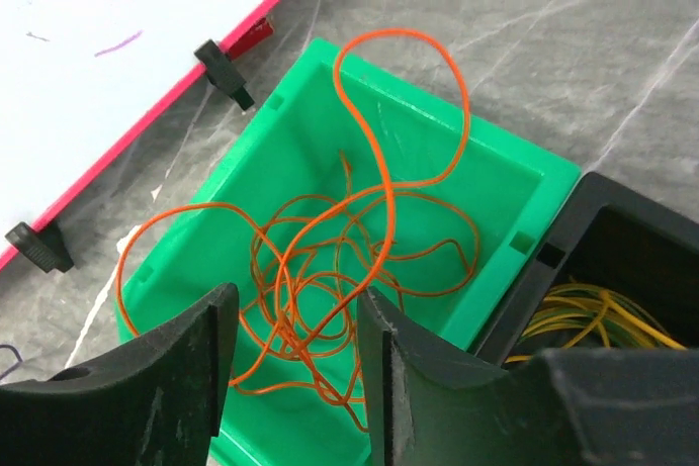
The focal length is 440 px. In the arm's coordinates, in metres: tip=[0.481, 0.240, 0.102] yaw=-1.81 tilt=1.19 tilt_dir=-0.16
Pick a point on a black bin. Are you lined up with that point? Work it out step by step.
Black bin: at (620, 243)
Going straight down, the gripper lands at: (338, 325)
Offset right in the image: about 0.115 m
Offset up in the image: about 0.020 m
Image right, in the arm's axes = (cos(yaw), sin(yaw)) = (cos(-1.81), sin(-1.81)) = (-0.237, -0.972)
Image up, in the arm's axes = (-sin(yaw), cos(yaw)) = (0.972, -0.237)
Move = offset right * image right + offset up * image up = 0.115 * (-0.237, -0.972) + 0.020 * (0.972, -0.237) = (-0.008, -0.117) m
Target = tip + move = (0.481, 0.240) + (-0.008, -0.117) = (0.473, 0.123) m
Length of the move = sqrt((-0.008)^2 + (-0.117)^2) = 0.117 m
Lined up (within 0.02 m)? 0.117 >= 0.02, so no
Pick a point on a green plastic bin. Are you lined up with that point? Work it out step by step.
Green plastic bin: at (289, 442)
Going straight down, the gripper lands at: (338, 325)
Offset right in the image: about -0.022 m
Offset up in the image: about -0.056 m
Image right, in the arm's axes = (cos(yaw), sin(yaw)) = (cos(-1.81), sin(-1.81)) = (-0.237, -0.972)
Image up, in the arm's axes = (-sin(yaw), cos(yaw)) = (0.972, -0.237)
Move = offset right * image right + offset up * image up = -0.022 * (-0.237, -0.972) + (-0.056) * (0.972, -0.237) = (-0.049, 0.035) m
Target = tip + move = (0.481, 0.240) + (-0.049, 0.035) = (0.432, 0.275) m
Length of the move = sqrt((-0.049)^2 + 0.035^2) = 0.060 m
Lined up (within 0.02 m)? 0.060 >= 0.02, so no
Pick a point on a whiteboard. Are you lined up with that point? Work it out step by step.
Whiteboard: at (21, 81)
Going straight down, the gripper lands at: (338, 325)
Offset right in the image: about -0.161 m
Offset up in the image: about 0.128 m
Image right, in the arm's axes = (cos(yaw), sin(yaw)) = (cos(-1.81), sin(-1.81)) = (-0.237, -0.972)
Image up, in the arm's axes = (-sin(yaw), cos(yaw)) = (0.972, -0.237)
Move = offset right * image right + offset up * image up = -0.161 * (-0.237, -0.972) + 0.128 * (0.972, -0.237) = (0.163, 0.126) m
Target = tip + move = (0.481, 0.240) + (0.163, 0.126) = (0.644, 0.366) m
Length of the move = sqrt(0.163^2 + 0.126^2) = 0.206 m
Lined up (within 0.02 m)? 0.206 >= 0.02, so no
